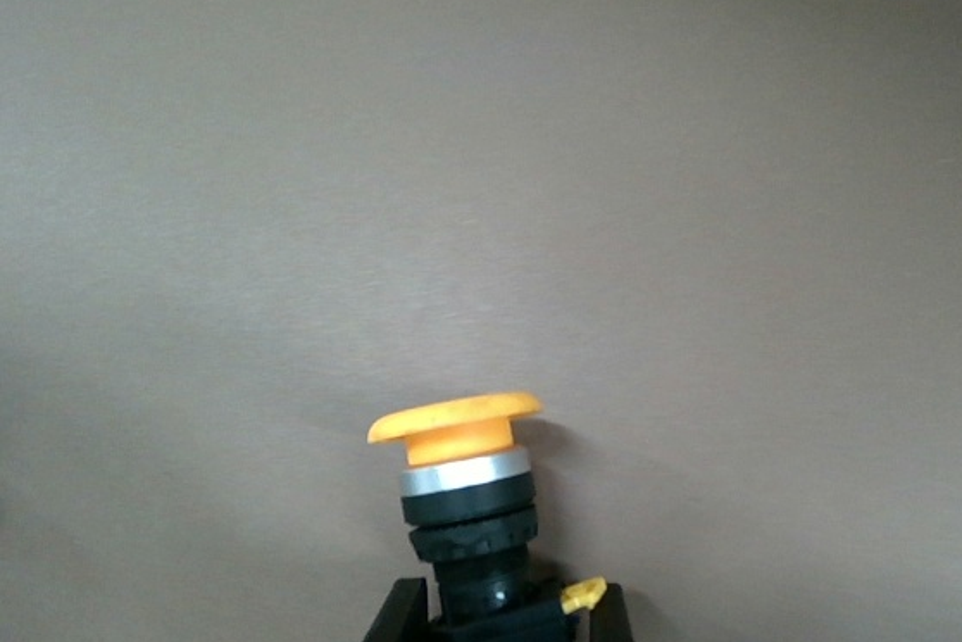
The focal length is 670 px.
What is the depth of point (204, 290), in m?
0.181
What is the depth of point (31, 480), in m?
0.176
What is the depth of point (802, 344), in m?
0.173
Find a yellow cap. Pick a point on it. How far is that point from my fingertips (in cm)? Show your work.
Where the fingertips would meet: pixel (512, 620), depth: about 16.4 cm
Yellow cap: pixel (469, 427), depth: about 14.0 cm
Forward = object depth - fingertip depth = 14.0 - 16.4 = -2.4 cm
Right of the fingertips: about -0.7 cm
Down from the fingertips: about -4.9 cm
Total distance = sqrt(forward^2 + right^2 + down^2) = sqrt((-2.4)^2 + (-0.7)^2 + (-4.9)^2) = 5.5 cm
